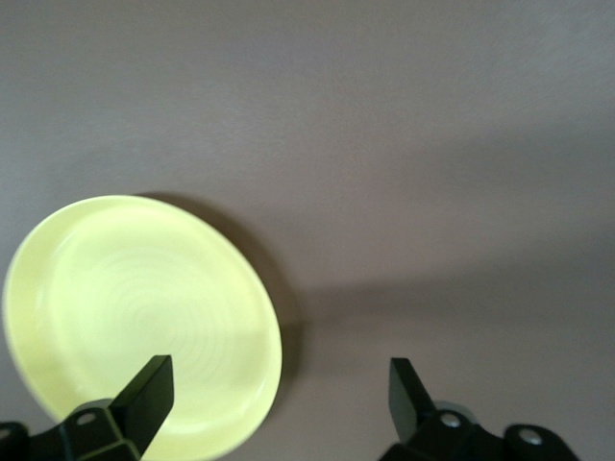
**Question:** Between the point at (334,23) and the point at (267,351), which is further from where the shot was taken?
**Answer:** the point at (267,351)

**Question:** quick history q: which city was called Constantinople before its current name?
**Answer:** Istanbul was formerly called Constantinople.

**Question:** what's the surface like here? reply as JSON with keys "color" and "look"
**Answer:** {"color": "grey", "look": "plain and smooth"}

**Question:** Work out how far the point at (101,365) is from the camera's viewpoint.
**Answer:** 10.1 inches

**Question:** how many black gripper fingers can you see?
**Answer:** Two fingers

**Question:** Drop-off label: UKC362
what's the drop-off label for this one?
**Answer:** The drop-off label is UKC362.

**Question:** Give me the depth of the point at (190,289).
**Answer:** 9.2 inches

**Question:** the depth at the plate at (145,322)?
**Answer:** 9.6 inches

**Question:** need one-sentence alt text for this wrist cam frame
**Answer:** A pale yellow-green plate lies on a plain grey surface, with a robot gripper's black fingers at the bottom edge.

